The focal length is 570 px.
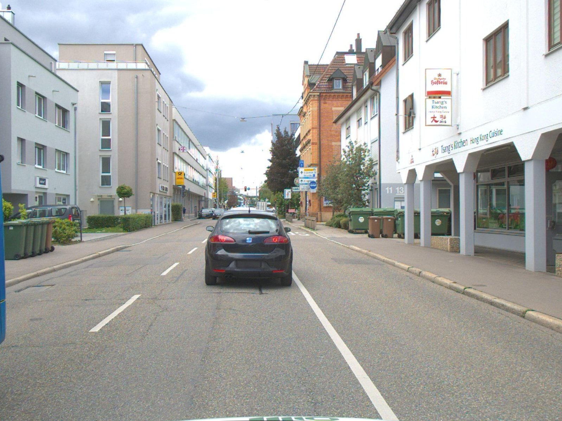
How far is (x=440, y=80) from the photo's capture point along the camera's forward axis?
17.4 metres

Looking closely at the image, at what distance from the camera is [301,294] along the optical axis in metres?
10.2

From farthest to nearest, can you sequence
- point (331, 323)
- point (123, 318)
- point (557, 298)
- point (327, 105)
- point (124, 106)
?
point (327, 105), point (124, 106), point (557, 298), point (123, 318), point (331, 323)

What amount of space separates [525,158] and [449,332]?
7.64 m

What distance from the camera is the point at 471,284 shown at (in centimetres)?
1106

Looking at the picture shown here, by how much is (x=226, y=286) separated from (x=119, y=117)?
118 ft

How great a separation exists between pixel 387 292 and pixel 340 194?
81.2ft

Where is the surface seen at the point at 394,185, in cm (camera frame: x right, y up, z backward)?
(674, 143, -3386)

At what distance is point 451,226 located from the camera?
96.4ft

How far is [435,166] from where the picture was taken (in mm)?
21268

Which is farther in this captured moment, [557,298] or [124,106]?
[124,106]

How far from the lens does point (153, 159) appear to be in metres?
45.0

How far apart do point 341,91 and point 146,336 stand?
1920 inches

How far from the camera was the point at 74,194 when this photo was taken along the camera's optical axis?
3842 cm

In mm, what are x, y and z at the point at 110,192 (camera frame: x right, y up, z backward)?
(-13320, 1334, -43987)

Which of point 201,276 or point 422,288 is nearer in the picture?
point 422,288

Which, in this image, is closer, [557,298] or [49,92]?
[557,298]

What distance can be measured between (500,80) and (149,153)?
33.5 meters

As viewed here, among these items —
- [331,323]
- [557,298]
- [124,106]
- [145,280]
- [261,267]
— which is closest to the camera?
[331,323]

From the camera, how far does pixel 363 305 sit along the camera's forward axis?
29.6 feet

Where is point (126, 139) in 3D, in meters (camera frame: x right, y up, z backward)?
(-12.09, 5.32, -44.06)

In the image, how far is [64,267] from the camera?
49.6ft

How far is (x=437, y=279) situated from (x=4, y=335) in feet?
31.7
